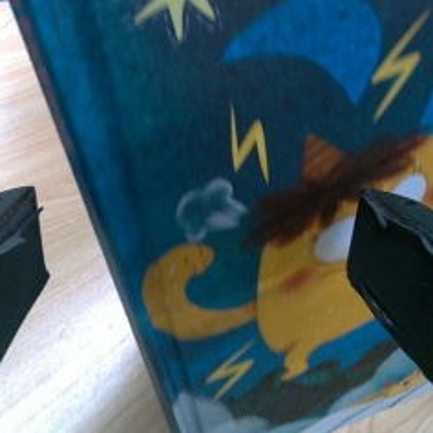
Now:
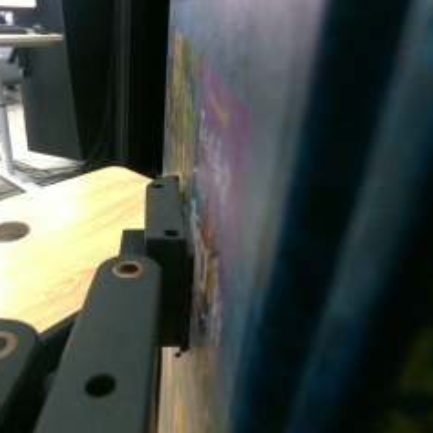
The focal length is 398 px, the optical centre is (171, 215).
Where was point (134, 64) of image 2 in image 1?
out of view
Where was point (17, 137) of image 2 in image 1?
out of view
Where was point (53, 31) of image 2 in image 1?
out of view
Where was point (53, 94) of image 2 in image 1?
out of view
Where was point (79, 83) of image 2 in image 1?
out of view
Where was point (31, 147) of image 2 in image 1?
out of view
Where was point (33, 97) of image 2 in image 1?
out of view
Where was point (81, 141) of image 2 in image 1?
out of view
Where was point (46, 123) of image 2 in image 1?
out of view
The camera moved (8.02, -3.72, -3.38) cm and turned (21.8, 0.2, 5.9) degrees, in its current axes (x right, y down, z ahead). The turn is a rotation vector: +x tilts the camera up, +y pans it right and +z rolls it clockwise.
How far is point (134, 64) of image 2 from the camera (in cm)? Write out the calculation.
In image 1: out of view, so can't triangulate
Depth ~ 148.1 cm
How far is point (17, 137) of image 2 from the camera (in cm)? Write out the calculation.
In image 1: out of view, so can't triangulate
Depth ~ 249.1 cm
